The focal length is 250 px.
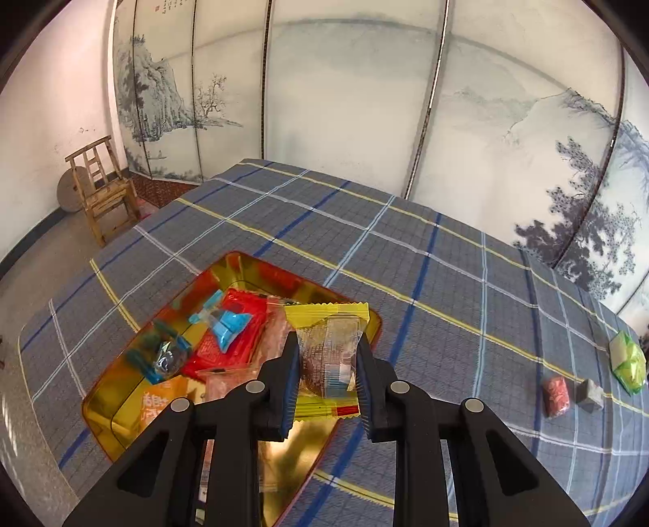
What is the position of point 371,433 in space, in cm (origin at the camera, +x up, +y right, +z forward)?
(-5.0, 1.4, 6.6)

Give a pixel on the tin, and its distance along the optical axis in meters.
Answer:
(284,458), 0.161 meters

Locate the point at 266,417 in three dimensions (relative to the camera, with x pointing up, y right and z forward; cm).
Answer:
(-4.4, -1.8, 6.6)

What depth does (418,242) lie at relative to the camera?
38.7 centimetres

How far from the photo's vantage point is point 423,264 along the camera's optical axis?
0.348 meters

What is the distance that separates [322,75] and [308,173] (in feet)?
1.011

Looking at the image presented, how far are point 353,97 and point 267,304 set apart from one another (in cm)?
58.5

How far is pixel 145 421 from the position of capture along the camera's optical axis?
127 mm

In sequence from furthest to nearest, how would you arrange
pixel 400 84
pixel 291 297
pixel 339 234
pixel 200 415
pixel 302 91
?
pixel 302 91
pixel 400 84
pixel 339 234
pixel 291 297
pixel 200 415

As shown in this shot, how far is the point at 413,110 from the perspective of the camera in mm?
488

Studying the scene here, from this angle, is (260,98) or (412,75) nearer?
(412,75)

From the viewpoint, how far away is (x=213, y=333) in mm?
205

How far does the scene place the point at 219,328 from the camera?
20.4 cm

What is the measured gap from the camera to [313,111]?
0.601 meters

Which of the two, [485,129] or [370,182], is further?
[370,182]

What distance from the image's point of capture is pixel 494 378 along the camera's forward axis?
0.221 m

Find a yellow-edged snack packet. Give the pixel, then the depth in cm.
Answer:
[328, 344], 10.6 cm

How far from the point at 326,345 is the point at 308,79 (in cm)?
72.2

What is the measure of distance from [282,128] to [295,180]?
0.309 meters
